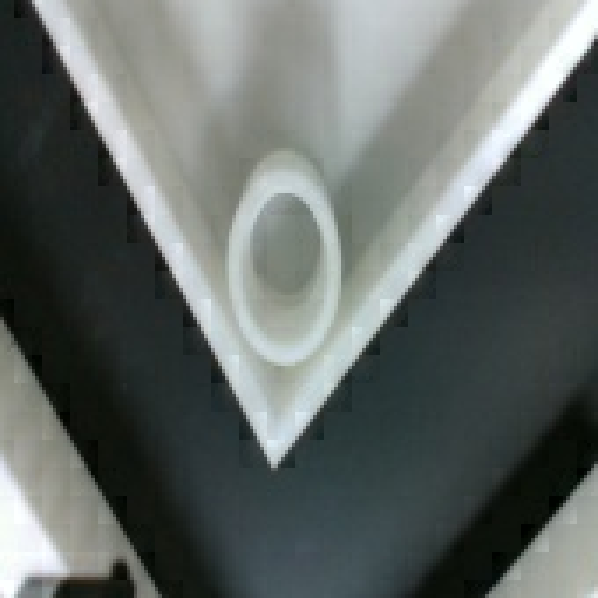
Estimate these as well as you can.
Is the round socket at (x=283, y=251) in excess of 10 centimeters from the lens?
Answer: Yes
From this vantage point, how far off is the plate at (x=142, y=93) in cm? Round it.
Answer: 18 centimeters
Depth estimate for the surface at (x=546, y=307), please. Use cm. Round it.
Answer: 19 centimeters
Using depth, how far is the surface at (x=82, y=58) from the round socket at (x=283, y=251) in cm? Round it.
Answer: 7 centimeters
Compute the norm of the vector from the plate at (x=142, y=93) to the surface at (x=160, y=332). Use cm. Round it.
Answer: 4 centimeters
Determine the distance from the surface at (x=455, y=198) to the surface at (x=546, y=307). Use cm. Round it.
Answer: 6 centimeters
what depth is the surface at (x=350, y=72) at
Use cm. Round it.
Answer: 18 centimeters
